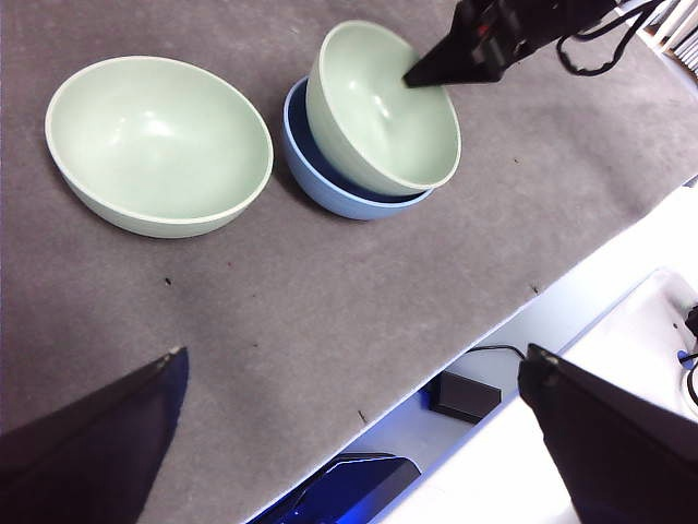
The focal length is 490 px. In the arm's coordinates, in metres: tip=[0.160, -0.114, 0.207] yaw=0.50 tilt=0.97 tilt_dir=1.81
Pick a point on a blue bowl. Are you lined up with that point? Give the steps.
Blue bowl: at (321, 180)
Going straight down, the gripper lands at: (232, 493)
Offset right in the picture ≈ 0.029 m
Offset up in the picture ≈ 0.201 m
Picture right, in the arm's axes = (cos(yaw), sin(yaw)) = (cos(0.50), sin(0.50)) = (0.878, 0.479)
Picture up, in the arm's axes = (-sin(yaw), cos(yaw)) = (-0.479, 0.878)
Move = offset right × picture right + offset up × picture up = 0.029 × (0.878, 0.479) + 0.201 × (-0.479, 0.878) = (-0.071, 0.190) m
New position = tip + move = (0.160, -0.114) + (-0.071, 0.190) = (0.089, 0.076) m
Length of the move = √((-0.071)² + 0.190²) = 0.203 m
Lined up (within 0.02 m)? 0.203 ≥ 0.02, so no
